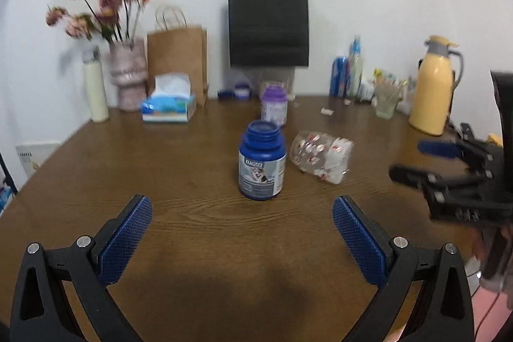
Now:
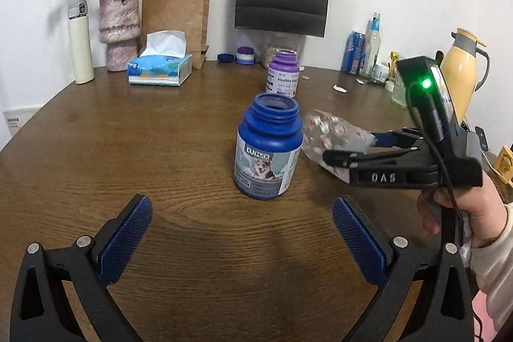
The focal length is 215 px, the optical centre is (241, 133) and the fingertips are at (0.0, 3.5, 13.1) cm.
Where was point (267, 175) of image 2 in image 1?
[262, 179]
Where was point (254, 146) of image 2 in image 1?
[251, 158]
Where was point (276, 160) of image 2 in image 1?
[267, 167]
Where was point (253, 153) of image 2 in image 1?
[250, 163]
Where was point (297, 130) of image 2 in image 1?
[280, 144]
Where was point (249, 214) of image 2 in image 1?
[250, 212]
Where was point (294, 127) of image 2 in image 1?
[278, 142]
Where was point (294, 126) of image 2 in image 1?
[278, 141]
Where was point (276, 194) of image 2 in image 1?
[272, 195]
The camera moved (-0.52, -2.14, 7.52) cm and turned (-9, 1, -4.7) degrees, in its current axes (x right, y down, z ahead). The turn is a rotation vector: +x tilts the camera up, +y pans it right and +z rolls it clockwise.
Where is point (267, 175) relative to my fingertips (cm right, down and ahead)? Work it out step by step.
Same point in image 1: (262, 179)
Lens distortion: small
Without the rotation = (262, 179) rotated by (9, -1, 4.7) degrees = (255, 146)
Disparity in y = 146 - 175 = -29 px
Pixels from centre = 146 - 133 = 13 px
Depth = (focal length * move down - pixels from centre * move ahead) / disparity = (215 * (-2.14) - 13 * 7.52) / (-29) = (-460.1 - 97.76) / (-29) = -557.86 / (-29) = 19.2 cm
Right of the camera = (x - centre x) * depth / focal length = (267 - 241) * 19.2 / 215 = 2.3 cm
Down from the camera = (y - centre y) * depth / focal length = (175 - 133) * 19.2 / 215 = 3.8 cm
Offset = (right, down, depth) - fingertips = (2.3, 3.8, 19.2) - (0.0, 3.5, 13.1) = (2.3, 0.3, 6.1) cm
Would closing now pinch that exact spot? no
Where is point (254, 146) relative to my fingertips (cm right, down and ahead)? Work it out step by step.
Same point in image 1: (251, 158)
Lens distortion: small
Without the rotation = (251, 158) rotated by (9, -1, 4.7) degrees = (247, 125)
Disparity in y = 125 - 146 = -21 px
Pixels from centre = 125 - 133 = -8 px
Depth = (focal length * move down - pixels from centre * move ahead) / disparity = (215 * (-2.14) - (-8) * 7.52) / (-21) = (-460.1 - (-60.16)) / (-21) = -399.94 / (-21) = 19.0 cm
Right of the camera = (x - centre x) * depth / focal length = (254 - 241) * 19.0 / 215 = 1.1 cm
Down from the camera = (y - centre y) * depth / focal length = (146 - 133) * 19.0 / 215 = 1.1 cm
Offset = (right, down, depth) - fingertips = (1.1, 1.1, 19.0) - (0.0, 3.5, 13.1) = (1.1, -2.4, 5.9) cm
Would closing now pinch that exact spot? no
